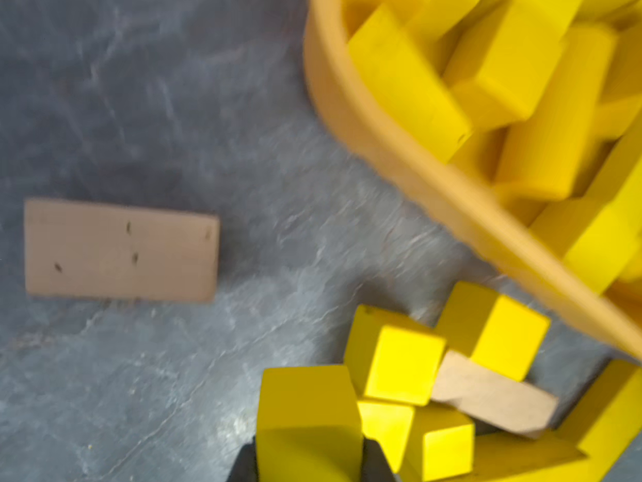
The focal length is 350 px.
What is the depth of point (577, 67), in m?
0.138
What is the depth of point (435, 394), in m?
0.170
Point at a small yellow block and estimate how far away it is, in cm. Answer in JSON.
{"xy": [495, 330], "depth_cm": 15.2}
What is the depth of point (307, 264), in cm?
16.1
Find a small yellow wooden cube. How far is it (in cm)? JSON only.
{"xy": [309, 424], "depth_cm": 7.7}
